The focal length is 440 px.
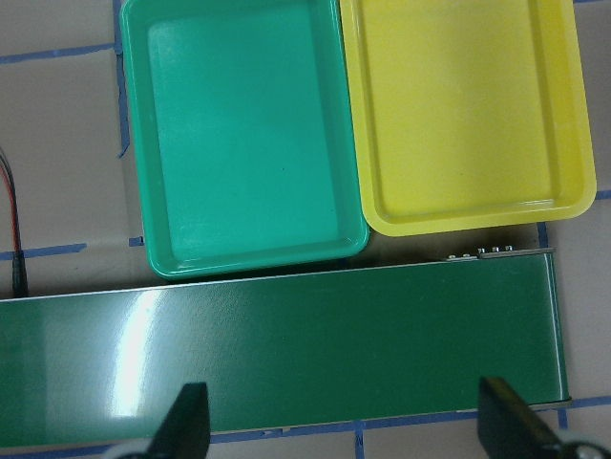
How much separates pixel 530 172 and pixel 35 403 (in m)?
0.59

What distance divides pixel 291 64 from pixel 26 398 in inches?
18.11

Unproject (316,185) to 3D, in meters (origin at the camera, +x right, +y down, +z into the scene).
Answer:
(0.011, -0.052, 0.522)

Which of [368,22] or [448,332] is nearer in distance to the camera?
[448,332]

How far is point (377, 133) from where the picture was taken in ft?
1.72

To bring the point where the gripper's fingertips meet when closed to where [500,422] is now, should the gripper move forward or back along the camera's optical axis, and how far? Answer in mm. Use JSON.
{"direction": "back", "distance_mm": 32}

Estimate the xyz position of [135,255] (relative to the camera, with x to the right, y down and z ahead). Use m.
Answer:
(-0.204, 0.031, 0.525)

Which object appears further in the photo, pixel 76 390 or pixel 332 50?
pixel 332 50

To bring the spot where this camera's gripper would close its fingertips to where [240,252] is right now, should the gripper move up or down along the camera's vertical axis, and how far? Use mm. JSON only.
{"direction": "up", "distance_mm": 30}

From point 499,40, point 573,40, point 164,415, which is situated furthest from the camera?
point 499,40

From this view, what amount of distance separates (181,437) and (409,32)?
0.53 m

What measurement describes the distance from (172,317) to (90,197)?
193 millimetres

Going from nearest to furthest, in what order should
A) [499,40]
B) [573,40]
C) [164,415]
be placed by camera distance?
[164,415]
[573,40]
[499,40]

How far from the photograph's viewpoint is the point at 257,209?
0.52 m

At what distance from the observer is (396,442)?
51.1 centimetres

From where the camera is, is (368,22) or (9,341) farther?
(368,22)

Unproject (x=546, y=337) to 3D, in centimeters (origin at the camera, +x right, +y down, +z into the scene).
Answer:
(23.9, 10.7, 44.3)

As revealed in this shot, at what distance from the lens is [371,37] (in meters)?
0.53

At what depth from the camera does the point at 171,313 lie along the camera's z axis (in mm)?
450

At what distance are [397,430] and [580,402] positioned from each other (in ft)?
0.70

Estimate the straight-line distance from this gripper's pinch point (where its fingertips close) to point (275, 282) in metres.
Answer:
0.29

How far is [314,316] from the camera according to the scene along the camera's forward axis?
44.8cm

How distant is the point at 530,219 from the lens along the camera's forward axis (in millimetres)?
488

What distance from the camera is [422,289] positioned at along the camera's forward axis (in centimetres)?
44.7

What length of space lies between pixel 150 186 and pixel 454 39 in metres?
0.40

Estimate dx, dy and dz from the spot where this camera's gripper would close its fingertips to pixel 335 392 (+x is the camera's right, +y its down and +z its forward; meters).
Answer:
(0.016, 0.105, 0.284)

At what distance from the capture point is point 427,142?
0.52m
